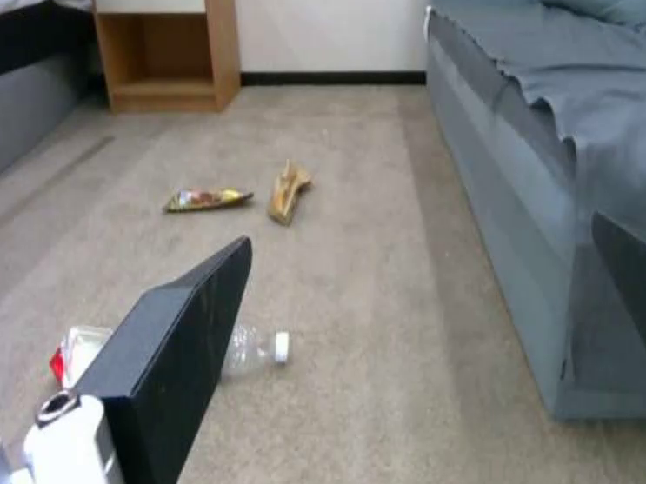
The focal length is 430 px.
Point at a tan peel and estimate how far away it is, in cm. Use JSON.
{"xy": [288, 191], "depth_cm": 101.2}
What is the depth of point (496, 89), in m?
0.716
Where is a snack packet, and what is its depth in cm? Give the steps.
Position in the image: (207, 200)
Opposite edges: (168, 202), (252, 195)
Size in the image = sqrt((252 - 168)^2 + (202 - 195)^2) = 84 px
Actual size ≈ 20.0 cm
Distance = focal length * actual size / size in the image = 430 * 20.0 / 84 = 102.4 cm
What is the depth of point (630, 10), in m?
1.069
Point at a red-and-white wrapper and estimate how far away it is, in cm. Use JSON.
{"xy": [76, 351], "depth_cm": 60.4}
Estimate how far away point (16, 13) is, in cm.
123.6
